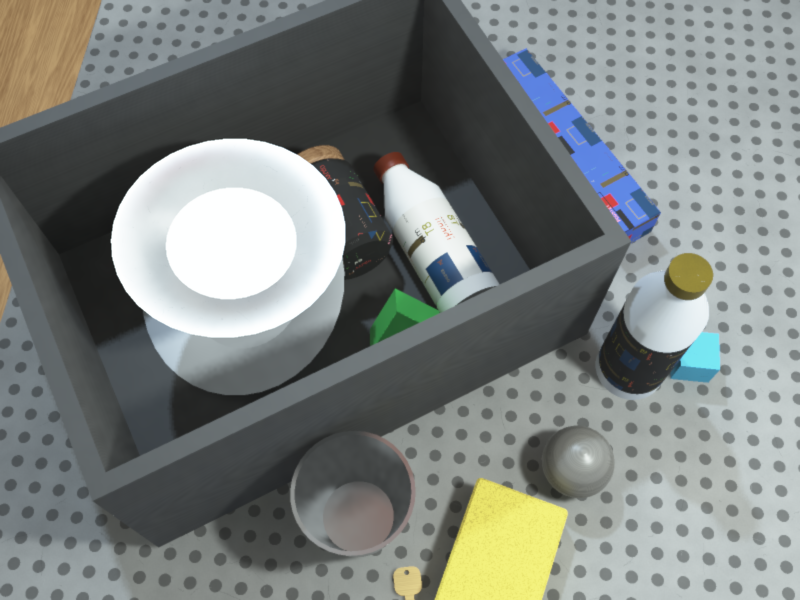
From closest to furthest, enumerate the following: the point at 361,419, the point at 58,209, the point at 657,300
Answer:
the point at 657,300 → the point at 361,419 → the point at 58,209

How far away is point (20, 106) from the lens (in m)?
2.049

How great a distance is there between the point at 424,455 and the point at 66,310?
31.1 centimetres

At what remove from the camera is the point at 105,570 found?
28.10 inches

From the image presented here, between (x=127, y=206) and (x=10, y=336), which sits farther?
(x=10, y=336)

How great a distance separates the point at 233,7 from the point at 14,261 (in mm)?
433

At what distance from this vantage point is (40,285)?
2.151ft

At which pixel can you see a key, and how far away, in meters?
(407, 582), 0.706 meters

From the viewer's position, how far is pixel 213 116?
2.524 feet

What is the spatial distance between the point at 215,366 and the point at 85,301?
139 mm

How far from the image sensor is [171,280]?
68.1 centimetres

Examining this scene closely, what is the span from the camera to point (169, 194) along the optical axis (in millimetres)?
711

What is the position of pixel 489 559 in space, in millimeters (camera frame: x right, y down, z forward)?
(68, 196, 686)

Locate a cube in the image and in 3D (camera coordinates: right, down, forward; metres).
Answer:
(699, 360), at (0.248, 0.050, 0.752)

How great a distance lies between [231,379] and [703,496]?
0.400m

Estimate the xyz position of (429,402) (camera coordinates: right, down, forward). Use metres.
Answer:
(0.024, 0.084, 0.741)

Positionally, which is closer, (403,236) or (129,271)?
(129,271)

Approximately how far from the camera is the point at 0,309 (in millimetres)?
1839

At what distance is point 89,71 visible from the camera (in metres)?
0.918
